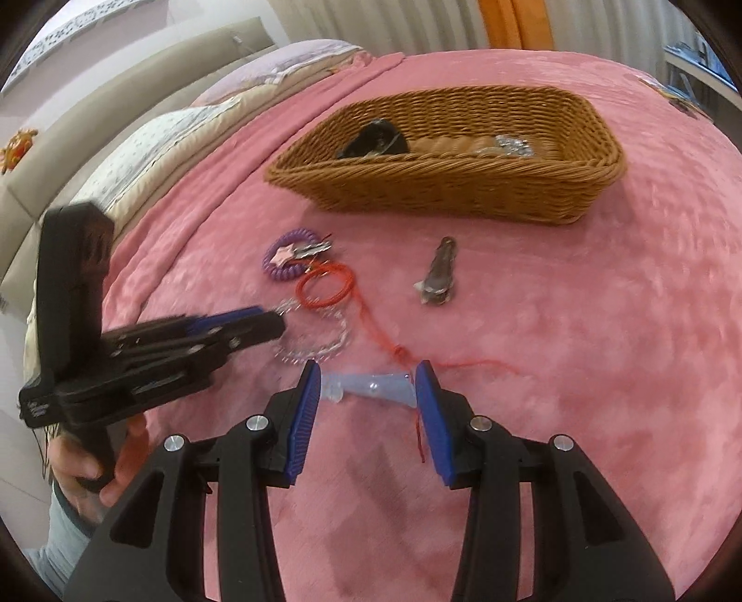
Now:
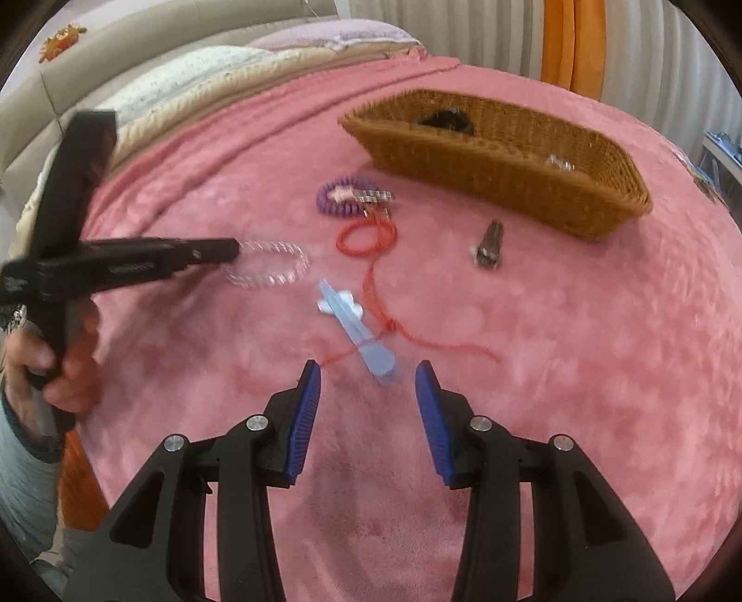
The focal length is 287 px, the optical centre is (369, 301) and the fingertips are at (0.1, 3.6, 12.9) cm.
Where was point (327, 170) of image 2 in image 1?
[272, 227]
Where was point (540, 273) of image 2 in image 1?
[503, 292]
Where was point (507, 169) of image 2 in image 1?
[438, 178]
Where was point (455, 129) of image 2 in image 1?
[383, 146]
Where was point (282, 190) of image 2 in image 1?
[236, 260]
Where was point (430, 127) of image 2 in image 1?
[350, 158]
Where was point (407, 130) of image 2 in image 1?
[329, 169]
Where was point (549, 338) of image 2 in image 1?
[520, 378]
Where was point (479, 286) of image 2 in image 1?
[429, 332]
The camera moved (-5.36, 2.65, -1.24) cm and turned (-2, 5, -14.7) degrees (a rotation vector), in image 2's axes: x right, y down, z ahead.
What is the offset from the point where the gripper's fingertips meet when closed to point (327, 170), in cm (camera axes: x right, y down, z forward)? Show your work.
Match in image 1: (272, 227)
Lens distortion: small
With the camera's turn undone = (272, 227) rotated by (2, -5, 14.7) degrees = (267, 187)
Shift in x = 267 − 327 = -60 px
Pixels from centre = 267 − 369 = -102 px
Depth = (focal length × move right − pixels from centre × move ahead) / shift = (287 × (-5.36) − (-102) × (-1.24)) / (-60) = (-1538.32 − 126.48) / (-60) = -1664.8 / (-60) = 27.7 cm
Right of the camera ≈ -4.5 cm
Down from the camera ≈ -13.8 cm
From the fingertips = (right, down, depth) − fingertips = (-4.5, -13.8, 27.7) − (0.1, 3.6, 12.9) = (-4.6, -17.4, 14.8) cm
Would the fingertips close on that exact spot? no
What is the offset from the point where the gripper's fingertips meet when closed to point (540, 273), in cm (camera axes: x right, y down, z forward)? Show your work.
Match in image 1: (503, 292)
Lens distortion: too large to triangulate
Depth by eye ≈ 17.1 cm
Right of the camera ≈ 11.7 cm
Down from the camera ≈ -1.9 cm
From the fingertips = (right, down, depth) − fingertips = (11.7, -1.9, 17.1) − (0.1, 3.6, 12.9) = (11.6, -5.5, 4.2) cm
Would the fingertips close on that exact spot? no
